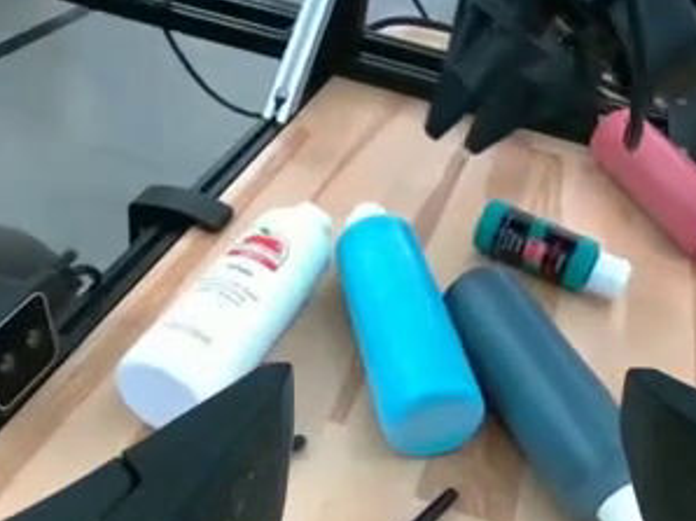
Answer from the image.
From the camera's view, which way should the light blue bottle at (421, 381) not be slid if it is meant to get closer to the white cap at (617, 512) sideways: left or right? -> left
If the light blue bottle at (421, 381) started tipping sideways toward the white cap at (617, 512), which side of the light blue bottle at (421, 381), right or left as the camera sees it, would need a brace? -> right
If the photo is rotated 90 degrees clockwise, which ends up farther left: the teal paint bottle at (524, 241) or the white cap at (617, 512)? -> the white cap
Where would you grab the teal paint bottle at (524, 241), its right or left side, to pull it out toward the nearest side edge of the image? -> right
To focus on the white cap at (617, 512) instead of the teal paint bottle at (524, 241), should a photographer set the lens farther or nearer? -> nearer
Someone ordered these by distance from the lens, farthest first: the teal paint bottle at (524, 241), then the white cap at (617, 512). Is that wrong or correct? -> correct
